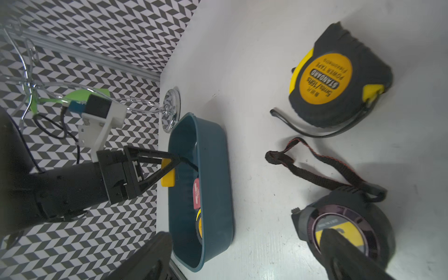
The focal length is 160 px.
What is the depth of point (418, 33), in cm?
11.5
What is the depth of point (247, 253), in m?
0.233
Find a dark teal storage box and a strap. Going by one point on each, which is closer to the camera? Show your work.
Dark teal storage box: pixel (198, 136), depth ≈ 24.1 cm
Strap: pixel (276, 158), depth ≈ 17.1 cm
Depths: 17.1 < 24.1
Closer to the camera: strap
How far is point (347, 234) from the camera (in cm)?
11.1
